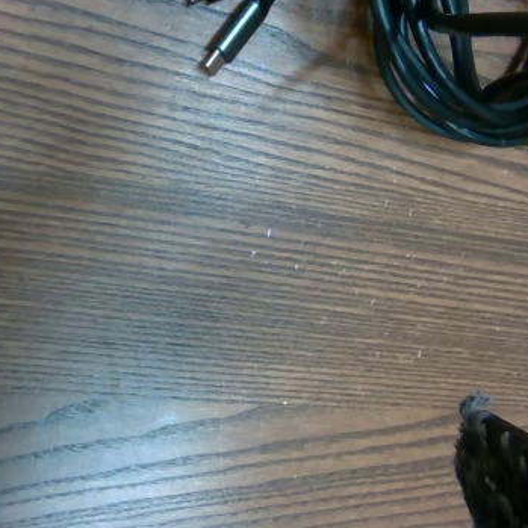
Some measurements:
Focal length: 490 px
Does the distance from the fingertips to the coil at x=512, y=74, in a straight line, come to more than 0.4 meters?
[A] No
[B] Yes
A

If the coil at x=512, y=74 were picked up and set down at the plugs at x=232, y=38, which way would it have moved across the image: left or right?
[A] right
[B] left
B

